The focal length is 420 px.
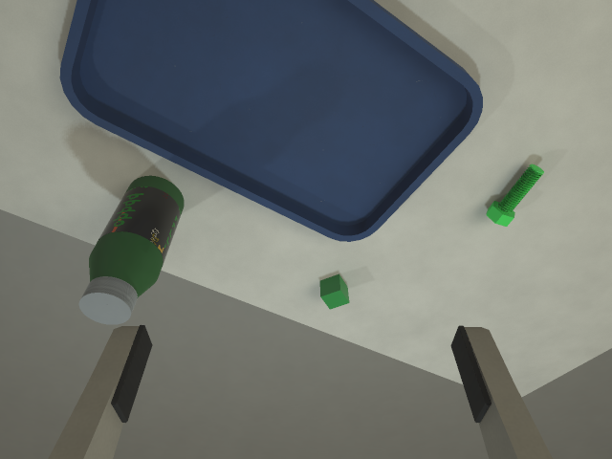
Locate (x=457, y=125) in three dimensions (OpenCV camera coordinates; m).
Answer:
(0.106, -0.073, 0.293)

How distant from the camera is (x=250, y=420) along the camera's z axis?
81.92 inches

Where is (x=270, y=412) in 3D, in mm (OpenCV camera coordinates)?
(-175, 892, 2033)

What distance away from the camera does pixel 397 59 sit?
0.268 metres

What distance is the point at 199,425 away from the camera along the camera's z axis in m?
2.109

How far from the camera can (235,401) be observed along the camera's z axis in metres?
1.960

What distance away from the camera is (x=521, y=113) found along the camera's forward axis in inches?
11.63

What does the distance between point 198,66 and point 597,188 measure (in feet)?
1.052

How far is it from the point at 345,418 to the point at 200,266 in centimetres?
193.6

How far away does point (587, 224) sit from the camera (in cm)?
36.1

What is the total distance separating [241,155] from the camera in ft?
1.023

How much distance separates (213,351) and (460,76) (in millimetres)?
1630

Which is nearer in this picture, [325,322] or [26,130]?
[26,130]

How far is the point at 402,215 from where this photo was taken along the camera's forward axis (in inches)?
13.91

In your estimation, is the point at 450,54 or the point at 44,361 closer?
the point at 450,54

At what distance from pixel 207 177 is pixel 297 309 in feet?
0.602

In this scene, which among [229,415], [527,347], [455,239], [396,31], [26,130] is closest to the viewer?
[396,31]
